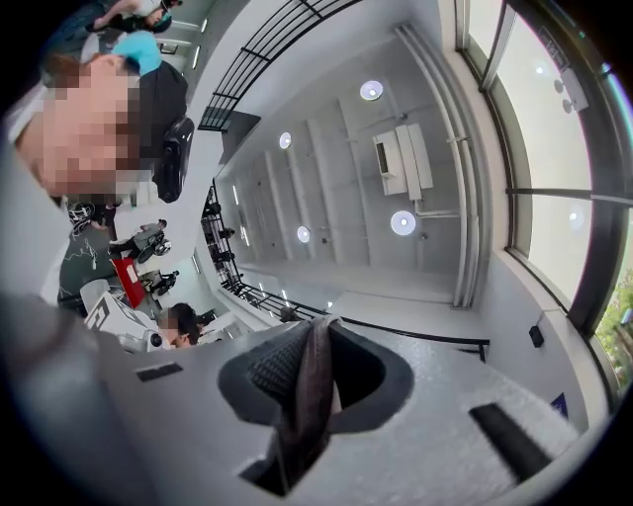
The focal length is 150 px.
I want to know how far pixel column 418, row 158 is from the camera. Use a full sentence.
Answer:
Pixel column 418, row 158 has a depth from the camera of 7.8 ft.
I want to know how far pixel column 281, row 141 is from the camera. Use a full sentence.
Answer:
Pixel column 281, row 141 has a depth from the camera of 13.4 ft.
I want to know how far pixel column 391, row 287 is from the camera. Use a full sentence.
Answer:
Pixel column 391, row 287 has a depth from the camera of 11.7 ft.
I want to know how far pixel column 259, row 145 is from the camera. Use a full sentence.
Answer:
Pixel column 259, row 145 has a depth from the camera of 18.5 ft.
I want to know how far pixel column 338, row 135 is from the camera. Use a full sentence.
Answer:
Pixel column 338, row 135 has a depth from the camera of 13.1 ft.
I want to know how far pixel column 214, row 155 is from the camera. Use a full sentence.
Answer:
Pixel column 214, row 155 has a depth from the camera of 12.4 ft.
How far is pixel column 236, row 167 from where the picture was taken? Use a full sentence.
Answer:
Pixel column 236, row 167 is at a depth of 23.0 ft.
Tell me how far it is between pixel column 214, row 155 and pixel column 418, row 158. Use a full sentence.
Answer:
The distance from pixel column 214, row 155 to pixel column 418, row 158 is 18.5 ft.
